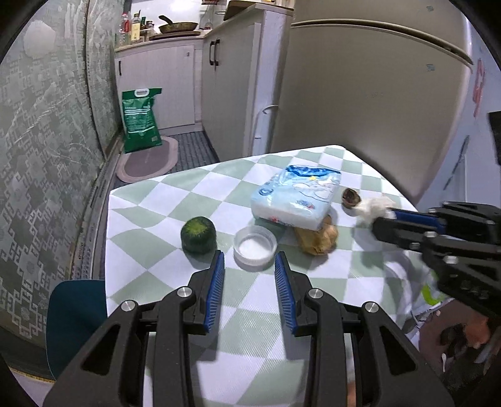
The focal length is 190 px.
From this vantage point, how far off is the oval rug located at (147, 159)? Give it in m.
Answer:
1.010m.
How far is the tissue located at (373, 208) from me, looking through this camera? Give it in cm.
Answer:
12.0cm.
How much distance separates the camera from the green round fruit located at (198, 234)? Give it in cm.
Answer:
12.2cm.
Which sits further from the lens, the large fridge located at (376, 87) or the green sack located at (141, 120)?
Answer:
The green sack.
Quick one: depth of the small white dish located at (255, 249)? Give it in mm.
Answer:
136mm.
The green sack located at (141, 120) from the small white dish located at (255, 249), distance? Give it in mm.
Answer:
1243mm.
